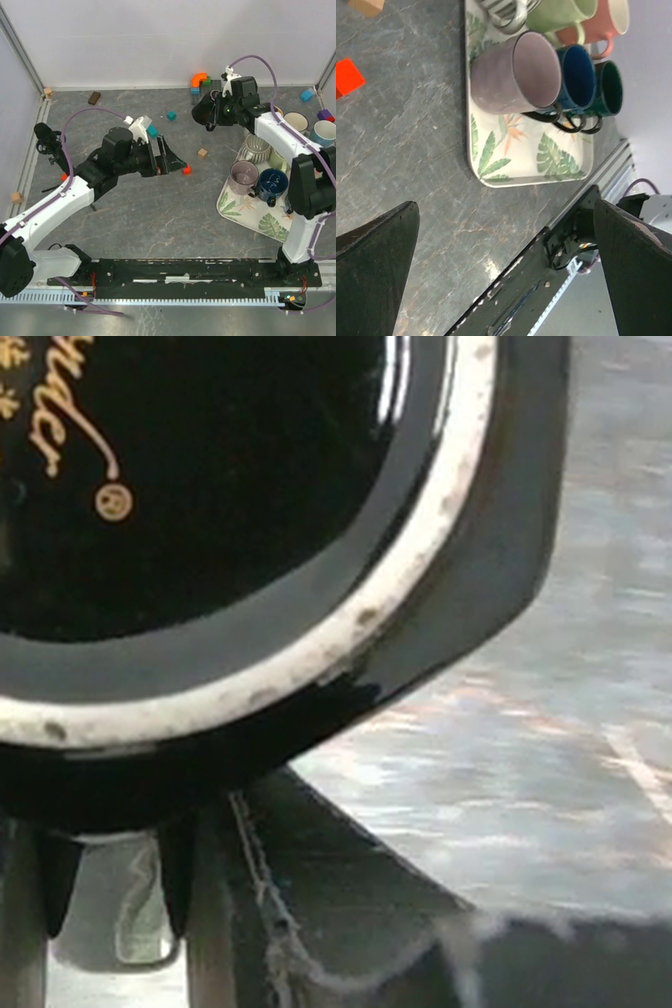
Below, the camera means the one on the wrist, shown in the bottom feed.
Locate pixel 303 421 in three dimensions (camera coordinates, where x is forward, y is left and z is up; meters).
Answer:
(0.079, 0.002, 0.016)

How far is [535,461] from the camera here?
0.080 metres

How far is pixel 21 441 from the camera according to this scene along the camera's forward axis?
7.7 cm

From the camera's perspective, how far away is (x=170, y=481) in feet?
0.260

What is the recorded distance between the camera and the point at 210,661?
3.01 inches

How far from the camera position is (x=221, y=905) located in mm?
87

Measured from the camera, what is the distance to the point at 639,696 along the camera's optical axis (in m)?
0.268

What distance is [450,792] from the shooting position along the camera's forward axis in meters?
0.278

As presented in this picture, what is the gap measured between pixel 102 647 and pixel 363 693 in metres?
0.017

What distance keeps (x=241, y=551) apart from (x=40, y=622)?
1.4 centimetres

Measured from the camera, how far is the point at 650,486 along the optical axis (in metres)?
0.261

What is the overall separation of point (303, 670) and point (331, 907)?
0.015 meters

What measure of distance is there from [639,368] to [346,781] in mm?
108

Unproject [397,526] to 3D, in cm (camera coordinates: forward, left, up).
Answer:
(7.8, -0.4, 0.9)

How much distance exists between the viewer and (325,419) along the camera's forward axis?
0.259 ft

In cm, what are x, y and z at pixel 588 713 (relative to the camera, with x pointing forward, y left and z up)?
(27.0, -5.2, -0.8)

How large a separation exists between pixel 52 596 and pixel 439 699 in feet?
0.661
